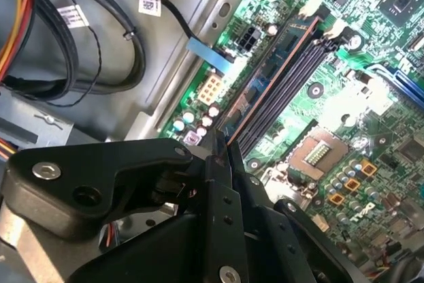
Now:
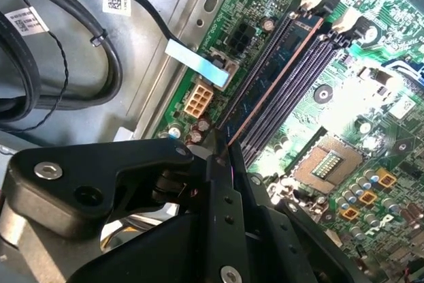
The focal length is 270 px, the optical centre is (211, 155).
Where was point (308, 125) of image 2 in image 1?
[302, 117]
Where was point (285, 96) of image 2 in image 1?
[283, 90]
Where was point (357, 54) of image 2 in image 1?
[344, 58]
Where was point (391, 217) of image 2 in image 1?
[373, 205]
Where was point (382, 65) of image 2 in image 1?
[364, 67]
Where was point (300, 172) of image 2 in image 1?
[294, 159]
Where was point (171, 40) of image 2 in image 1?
[191, 38]
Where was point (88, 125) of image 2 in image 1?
[112, 109]
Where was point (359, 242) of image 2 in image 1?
[344, 227]
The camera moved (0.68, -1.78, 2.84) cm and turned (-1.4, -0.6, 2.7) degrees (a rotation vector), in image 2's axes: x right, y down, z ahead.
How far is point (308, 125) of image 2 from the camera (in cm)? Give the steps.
Same point in image 1: (302, 117)
Lens distortion: small
Without the rotation = (302, 117) rotated by (1.4, 0.6, -2.7) degrees = (303, 106)
Parallax in y = 106 - 125 = -19 px
Pixels from centre = 106 - 155 = -49 px
Depth = (focal length * move down - pixels from centre * move ahead) / parallax = (270 * (-1.78) - (-49) * 2.84) / (-19) = (-480.6 - (-139.16)) / (-19) = -341.44 / (-19) = 18.0 cm
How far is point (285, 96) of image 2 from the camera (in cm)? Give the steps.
Same point in image 1: (283, 90)
Lens distortion: small
Without the rotation = (283, 90) rotated by (1.4, 0.6, -2.7) degrees = (283, 79)
Parallax in y = 79 - 96 = -17 px
Pixels from centre = 79 - 155 = -76 px
Depth = (focal length * move down - pixels from centre * move ahead) / parallax = (270 * (-1.78) - (-76) * 2.84) / (-17) = (-480.6 - (-215.84)) / (-17) = -264.76 / (-17) = 15.6 cm
